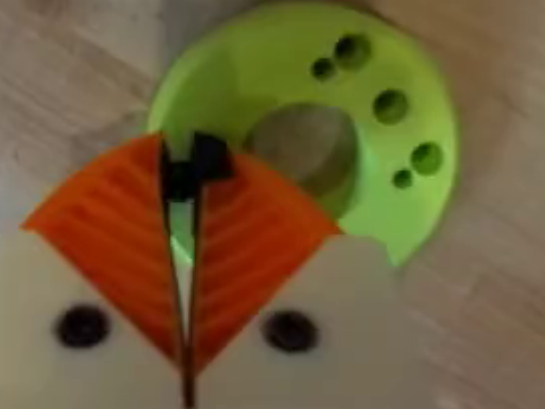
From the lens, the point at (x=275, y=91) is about 0.198 m away.
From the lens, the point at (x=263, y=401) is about 0.127 m away.
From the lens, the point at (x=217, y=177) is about 0.184 m away.
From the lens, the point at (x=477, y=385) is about 0.266 m away.
